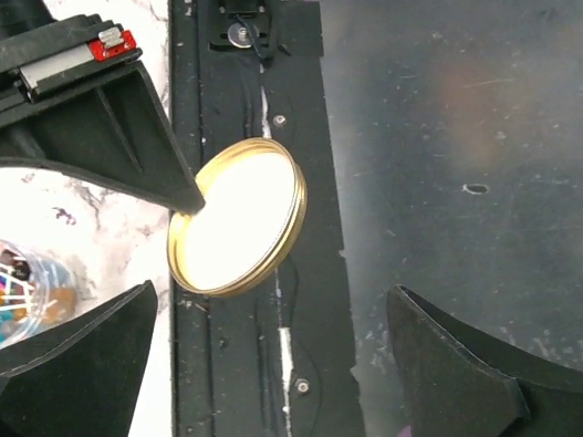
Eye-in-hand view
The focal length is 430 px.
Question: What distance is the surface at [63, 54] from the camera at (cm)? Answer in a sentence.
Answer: The surface at [63, 54] sits about 18.1 centimetres away.

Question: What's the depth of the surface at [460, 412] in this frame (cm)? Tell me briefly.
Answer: 8.6 centimetres, roughly.

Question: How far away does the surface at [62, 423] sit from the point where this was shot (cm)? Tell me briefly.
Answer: Estimated at 8.6 centimetres.

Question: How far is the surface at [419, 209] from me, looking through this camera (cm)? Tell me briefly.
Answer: 40.4 centimetres from the camera.

